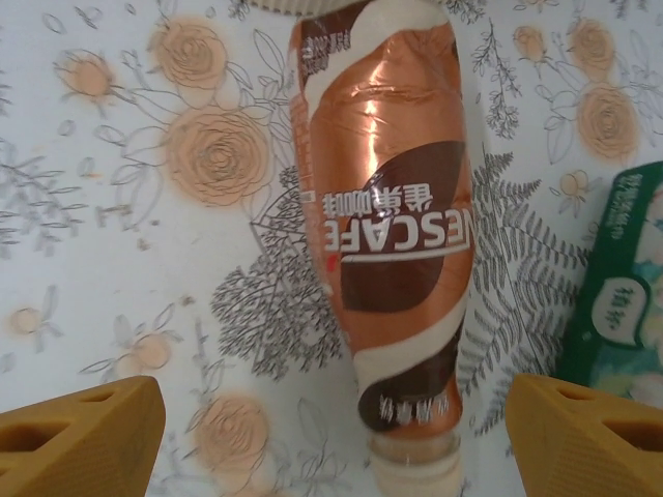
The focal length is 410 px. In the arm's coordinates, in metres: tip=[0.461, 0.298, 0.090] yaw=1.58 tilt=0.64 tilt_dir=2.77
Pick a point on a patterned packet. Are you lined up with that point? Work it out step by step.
Patterned packet: at (613, 339)
Where the gripper would land if lowered vertically: (288, 357)
Gap right in the image ≈ 0.123 m
Gap up in the image ≈ 0.006 m
Image right, in the arm's axes = (cos(yaw), sin(yaw)) = (cos(1.58), sin(1.58)) = (-0.009, 1.000)
Image up, in the arm's axes = (-sin(yaw), cos(yaw)) = (-1.000, -0.009)
Move = gap right · image right + gap up · image up = 0.123 · (-0.009, 1.000) + 0.006 · (-1.000, -0.009) = (-0.007, 0.123) m
New position = tip + move = (0.461, 0.298) + (-0.007, 0.123) = (0.454, 0.421) m
Length of the move = √((-0.007)² + 0.123²) = 0.123 m
Lined up (within 0.02 m)? 0.123 ≥ 0.02, so no
